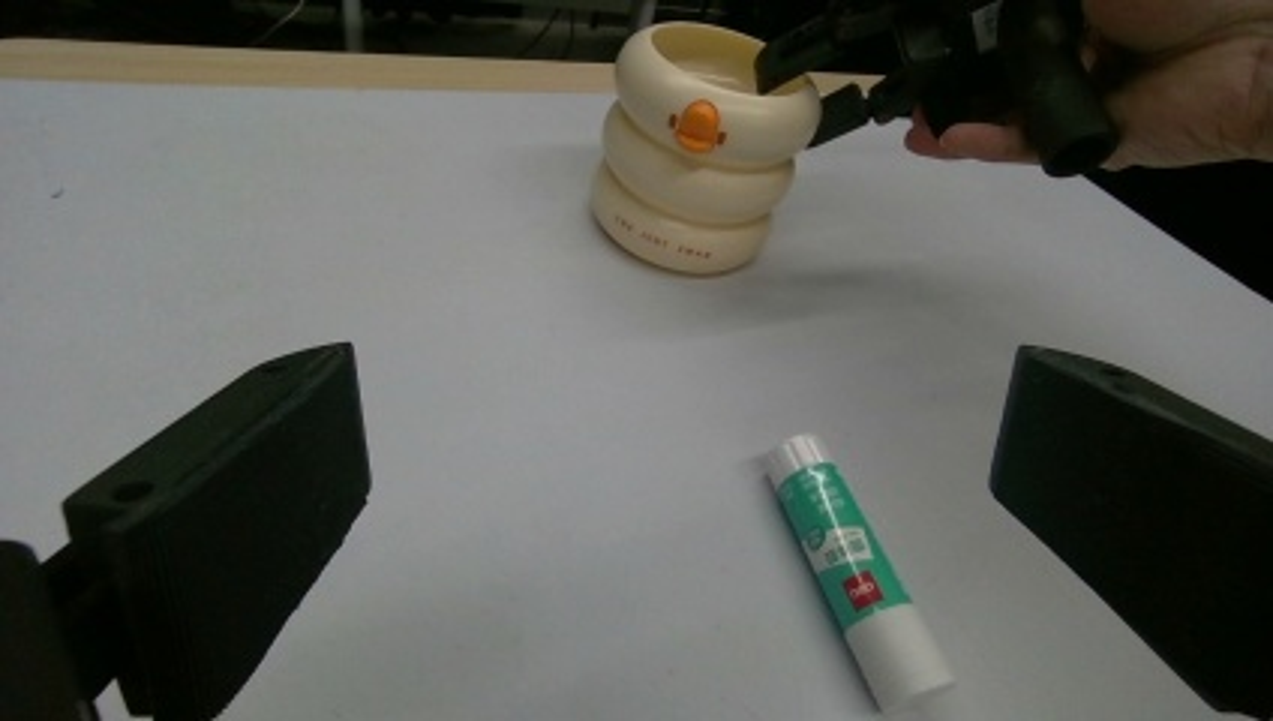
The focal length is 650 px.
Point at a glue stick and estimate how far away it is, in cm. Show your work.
Position in the image: (878, 614)
Endpoints: (819, 587), (884, 555)
Span in the image = √((884 − 819)² + (587 − 555)²) = 72 px
Physical span ≈ 2.5 cm
Distance from the camera = focal length × physical span / span in the image = 650 × 2.5 / 72 = 22.6 cm
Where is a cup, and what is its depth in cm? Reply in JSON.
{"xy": [704, 139], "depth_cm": 28.7}
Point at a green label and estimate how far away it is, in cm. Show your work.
Position in the image: (845, 557)
Endpoints: (798, 472), (874, 611)
Span in the image = √((874 − 798)² + (611 − 472)²) = 158 px
Physical span ≈ 5.5 cm
Distance from the camera = focal length × physical span / span in the image = 650 × 5.5 / 158 = 22.6 cm
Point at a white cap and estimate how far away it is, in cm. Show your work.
Position in the image: (899, 656)
Endpoints: (866, 673), (933, 640)
Span in the image = √((933 − 866)² + (673 − 640)²) = 75 px
Physical span ≈ 2.4 cm
Distance from the camera = focal length × physical span / span in the image = 650 × 2.4 / 75 = 20.8 cm
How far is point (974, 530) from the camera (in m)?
0.275
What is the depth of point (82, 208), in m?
0.282
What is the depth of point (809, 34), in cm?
29.2
